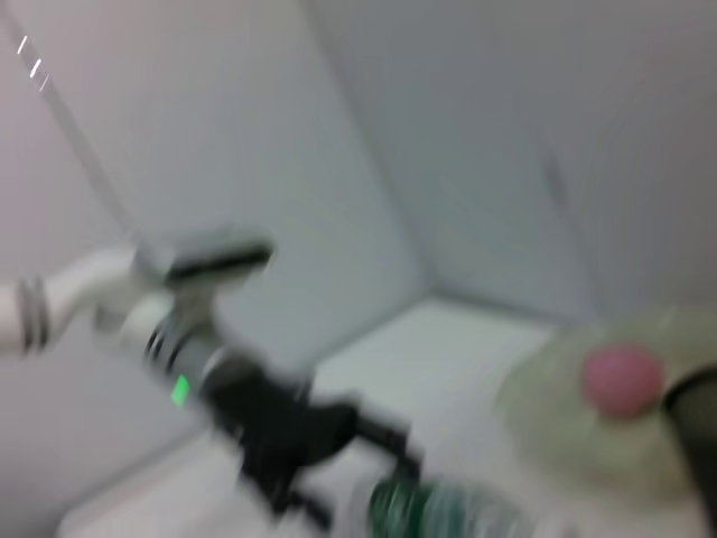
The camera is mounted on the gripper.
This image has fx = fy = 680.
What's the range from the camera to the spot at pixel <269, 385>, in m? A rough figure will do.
0.51 m

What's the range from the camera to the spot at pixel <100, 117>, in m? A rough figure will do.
0.83 m

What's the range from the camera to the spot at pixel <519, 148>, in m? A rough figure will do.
0.67 m

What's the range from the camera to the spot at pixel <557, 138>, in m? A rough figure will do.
0.61 m

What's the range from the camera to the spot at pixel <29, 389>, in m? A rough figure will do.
0.84 m

